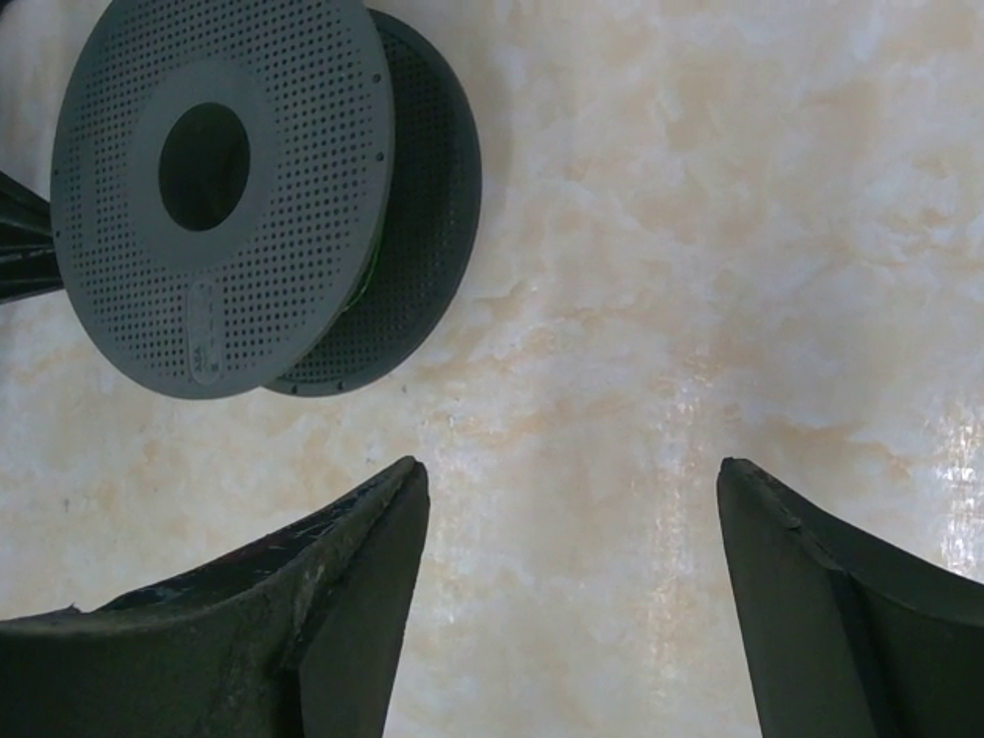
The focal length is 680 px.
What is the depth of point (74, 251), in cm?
31.5
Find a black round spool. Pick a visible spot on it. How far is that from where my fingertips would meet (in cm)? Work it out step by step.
Where the fingertips would meet: pixel (576, 472), depth ~ 14.9 cm
Black round spool: pixel (393, 312), depth ~ 32.7 cm
Ahead = object depth - fingertip depth = 32.7 - 14.9 = 17.8 cm
Right of the fingertips ~ -9.4 cm
Down from the fingertips ~ -5.3 cm
Straight-line distance = sqrt(ahead**2 + right**2 + down**2) = sqrt(17.8**2 + (-9.4)**2 + (-5.3)**2) = 20.8 cm
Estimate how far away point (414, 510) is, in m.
0.138
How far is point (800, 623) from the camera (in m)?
0.096
